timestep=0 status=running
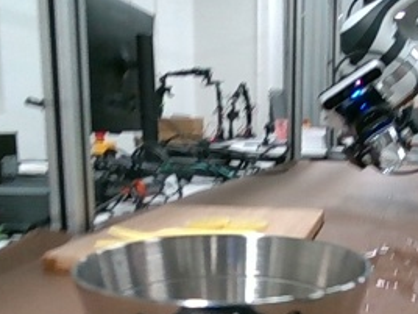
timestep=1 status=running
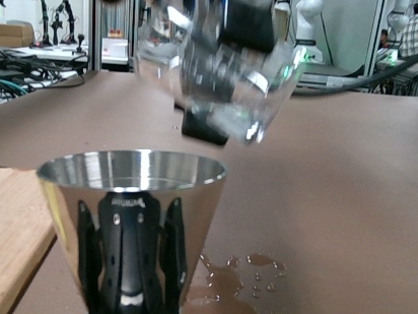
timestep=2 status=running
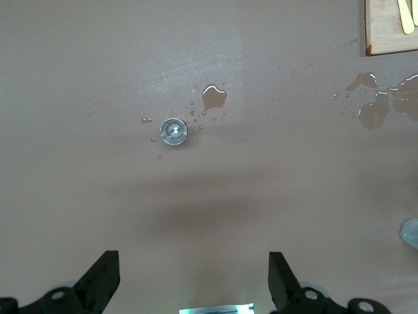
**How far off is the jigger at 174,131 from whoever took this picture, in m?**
0.568m

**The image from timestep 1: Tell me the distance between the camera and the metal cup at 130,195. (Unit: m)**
0.079m

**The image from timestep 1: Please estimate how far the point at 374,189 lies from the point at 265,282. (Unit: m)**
0.268m

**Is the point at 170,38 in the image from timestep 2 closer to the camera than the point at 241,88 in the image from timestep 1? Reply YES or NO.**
NO

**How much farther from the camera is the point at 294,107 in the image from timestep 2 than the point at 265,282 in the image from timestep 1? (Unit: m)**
0.282m

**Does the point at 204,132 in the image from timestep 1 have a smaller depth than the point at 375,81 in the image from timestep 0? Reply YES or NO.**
YES

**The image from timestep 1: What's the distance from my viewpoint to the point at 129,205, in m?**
0.079m

